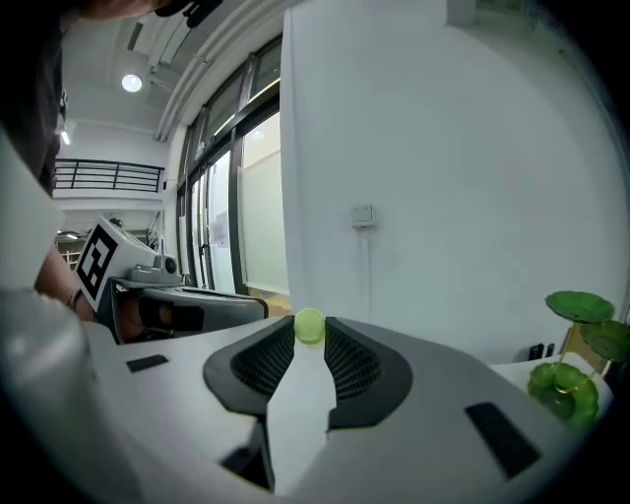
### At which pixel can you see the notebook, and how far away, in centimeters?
I don't see any notebook in this image.

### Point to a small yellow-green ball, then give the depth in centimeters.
(309,326), 10.1 centimetres

